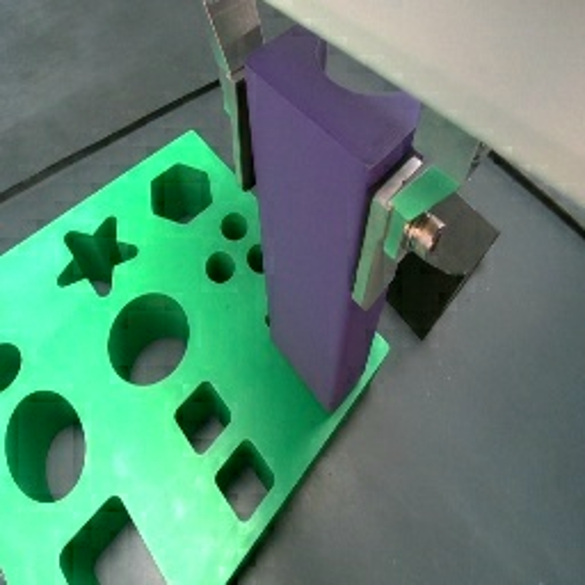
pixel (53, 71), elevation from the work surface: 2.0 in
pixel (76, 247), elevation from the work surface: 1.4 in
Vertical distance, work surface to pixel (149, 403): 1.9 in
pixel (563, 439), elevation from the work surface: 0.0 in
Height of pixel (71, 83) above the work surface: 1.6 in
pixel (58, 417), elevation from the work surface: 0.6 in
